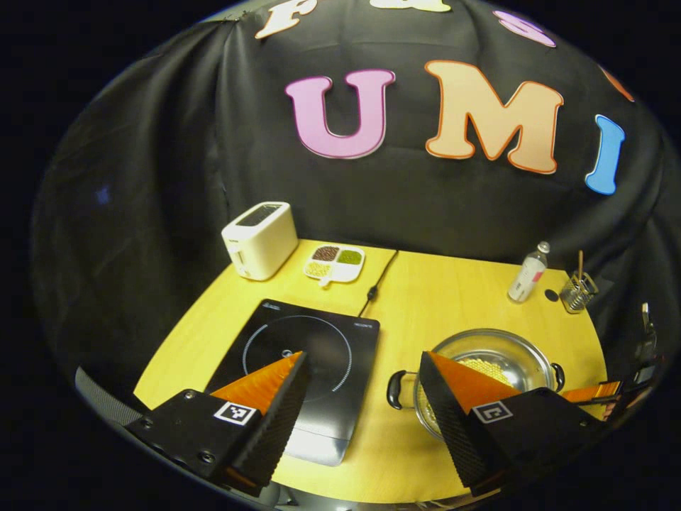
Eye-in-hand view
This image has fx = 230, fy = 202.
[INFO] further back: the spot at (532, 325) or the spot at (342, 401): the spot at (532, 325)
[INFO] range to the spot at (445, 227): 579 millimeters
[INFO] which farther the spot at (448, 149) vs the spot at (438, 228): the spot at (438, 228)
